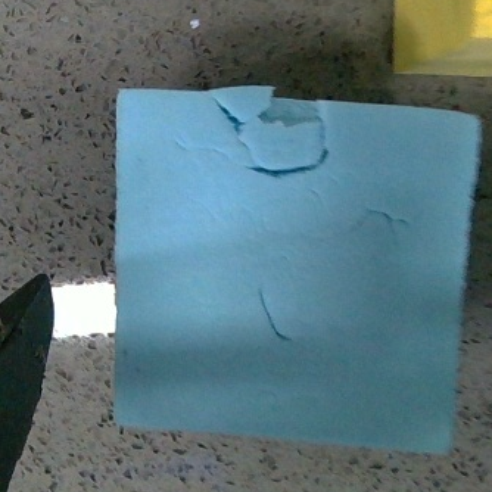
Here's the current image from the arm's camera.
Operator: How much must you move, and which ways, to put your fingers on the marked blue block?
Robot: 0.2 centimetres to the right; 1.2 centimetres up; 0.0 centimetres forward
